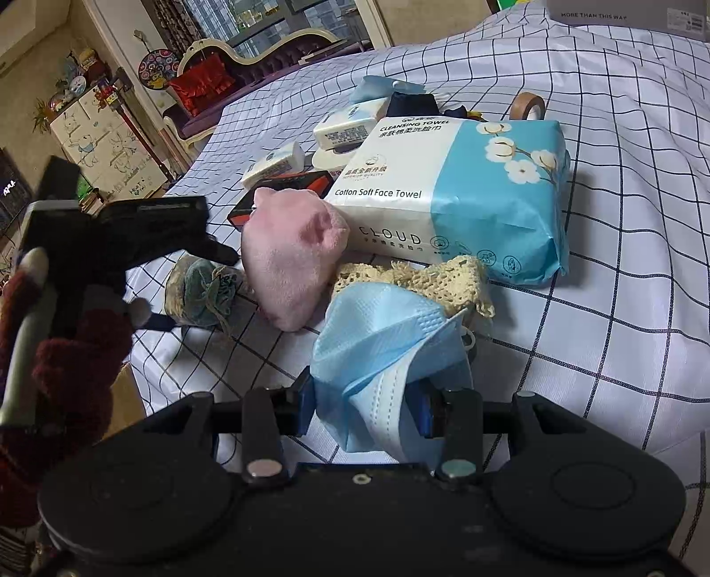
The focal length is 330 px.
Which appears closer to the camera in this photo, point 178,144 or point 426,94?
point 426,94

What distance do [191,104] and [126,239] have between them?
2.353 meters

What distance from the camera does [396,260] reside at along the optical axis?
0.221 metres

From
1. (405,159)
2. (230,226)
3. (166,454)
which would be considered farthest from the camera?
(230,226)

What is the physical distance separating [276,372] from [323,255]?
8.8 centimetres

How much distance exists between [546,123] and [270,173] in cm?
29.2

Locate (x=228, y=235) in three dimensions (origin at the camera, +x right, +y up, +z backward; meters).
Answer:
(-0.155, 0.066, -0.352)

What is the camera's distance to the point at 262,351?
9.23 inches

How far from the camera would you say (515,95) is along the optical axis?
31.7 cm

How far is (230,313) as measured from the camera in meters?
0.272

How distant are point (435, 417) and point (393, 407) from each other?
0.016 m

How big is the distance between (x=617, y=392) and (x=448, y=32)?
38.65 inches

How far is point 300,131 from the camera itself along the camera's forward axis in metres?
0.496

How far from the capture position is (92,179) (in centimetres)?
193.8

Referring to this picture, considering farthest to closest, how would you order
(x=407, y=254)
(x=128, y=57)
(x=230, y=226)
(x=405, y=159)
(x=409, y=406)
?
(x=128, y=57), (x=230, y=226), (x=407, y=254), (x=405, y=159), (x=409, y=406)

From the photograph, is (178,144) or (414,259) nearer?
(414,259)

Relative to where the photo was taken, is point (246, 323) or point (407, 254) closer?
point (407, 254)

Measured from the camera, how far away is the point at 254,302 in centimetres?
26.5

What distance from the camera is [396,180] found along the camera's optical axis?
18.1 centimetres

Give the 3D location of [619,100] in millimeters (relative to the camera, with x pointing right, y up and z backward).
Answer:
(297, 225, -250)

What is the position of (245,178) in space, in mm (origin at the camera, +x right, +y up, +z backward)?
(-139, 134, -355)

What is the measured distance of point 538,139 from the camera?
0.158 meters

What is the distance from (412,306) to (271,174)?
0.301 metres
